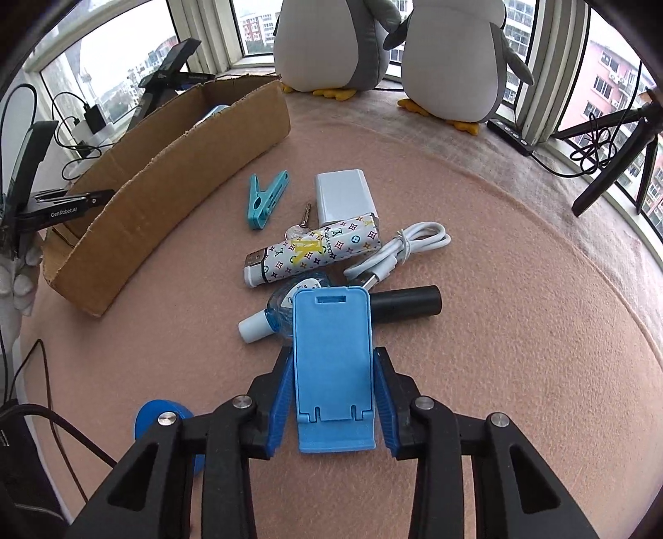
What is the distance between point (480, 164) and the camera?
0.199 metres

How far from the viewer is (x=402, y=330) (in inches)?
5.30

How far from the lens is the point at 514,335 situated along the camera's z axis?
126 millimetres

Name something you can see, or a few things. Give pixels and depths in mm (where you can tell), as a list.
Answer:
- tripod (626, 153)
- patterned tube (311, 253): 136 mm
- white cable (398, 253)
- key (305, 218): 170 mm
- black cylinder (406, 307): 126 mm
- white charger (342, 197): 150 mm

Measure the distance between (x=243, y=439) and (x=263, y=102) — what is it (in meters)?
0.230

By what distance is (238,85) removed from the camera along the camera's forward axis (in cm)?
20.4

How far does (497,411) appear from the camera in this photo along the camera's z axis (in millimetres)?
108

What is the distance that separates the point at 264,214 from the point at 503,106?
0.365 m

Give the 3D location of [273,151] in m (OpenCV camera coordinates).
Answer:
(-0.057, -0.131, 0.216)

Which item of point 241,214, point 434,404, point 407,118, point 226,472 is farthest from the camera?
point 407,118

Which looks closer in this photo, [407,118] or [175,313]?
[175,313]

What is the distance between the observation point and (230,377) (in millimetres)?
129

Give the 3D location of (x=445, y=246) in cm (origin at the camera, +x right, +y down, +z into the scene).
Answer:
(7.4, -2.8, 15.6)

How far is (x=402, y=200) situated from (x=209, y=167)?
15.3cm

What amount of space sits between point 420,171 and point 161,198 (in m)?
0.207

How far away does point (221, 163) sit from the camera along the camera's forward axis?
0.589 feet

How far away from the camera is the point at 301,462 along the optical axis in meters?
0.107

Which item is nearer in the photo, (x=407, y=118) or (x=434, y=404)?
(x=434, y=404)
